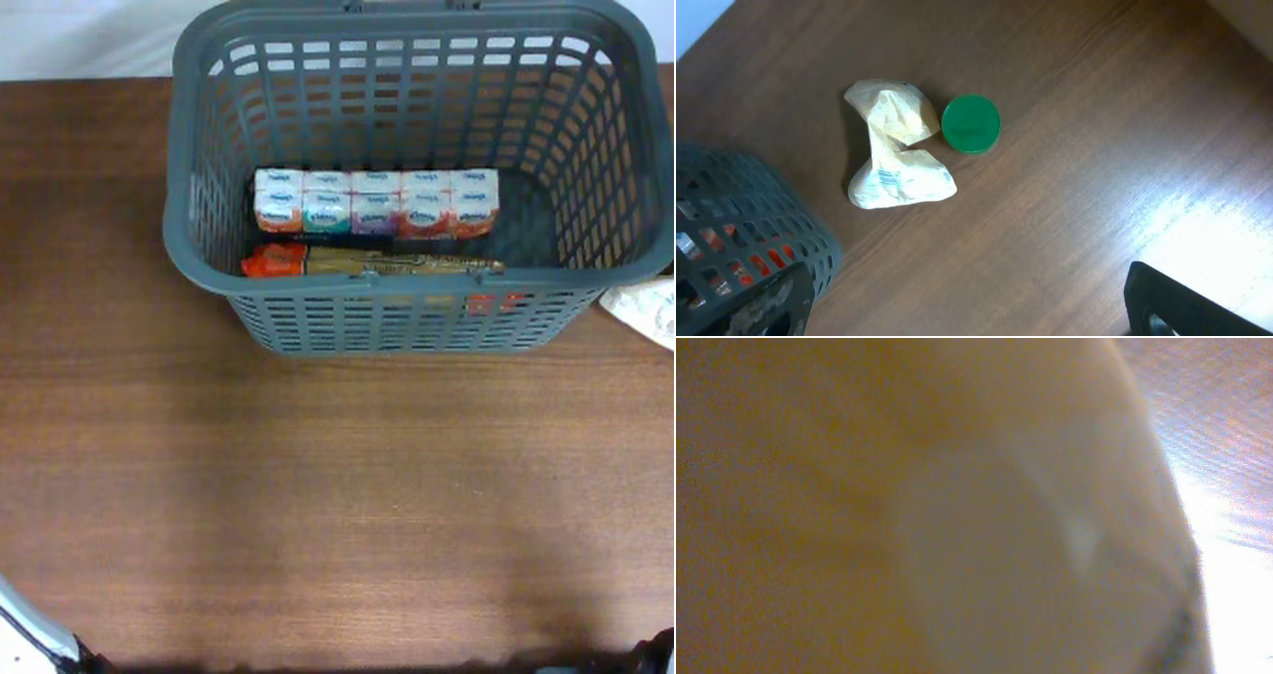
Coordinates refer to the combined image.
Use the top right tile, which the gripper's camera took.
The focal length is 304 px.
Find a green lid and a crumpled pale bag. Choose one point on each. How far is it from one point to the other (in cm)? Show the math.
Green lid: at (971, 123), depth ≈ 34.0 cm
Crumpled pale bag: at (895, 150), depth ≈ 37.1 cm
Gap in the image plane ≈ 9.7 cm
Depth gap = 37.1 − 34.0 = 3.1 cm
Distance = √(gap in the image plane² + depth gap²) = √(9.7² + 3.1²) = 10.2 cm
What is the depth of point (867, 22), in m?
0.439
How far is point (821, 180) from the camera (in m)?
0.439
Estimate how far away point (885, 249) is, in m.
0.430
